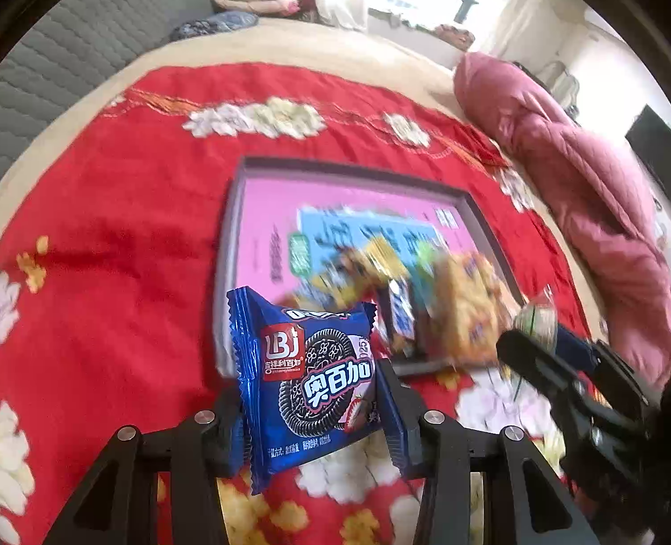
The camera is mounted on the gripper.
the depth at the point at x=237, y=510 in inches? -> ~4.5 in
The point at x=531, y=147 is how far from the camera in inches? -> ~22.4 in
I'm wondering how far the point at x=214, y=256 is from the point at x=163, y=96. Use inches. -> ~14.4 in
How far apart, point to point, are the point at x=237, y=510 and the point at x=339, y=56 in inches? -> ~39.9 in
Tell me how far into the scene the point at x=531, y=130 sits, measured from the camera. Use inches. -> ~21.2 in
Estimate depth: the point at x=339, y=56. Use inches. -> ~26.7 in
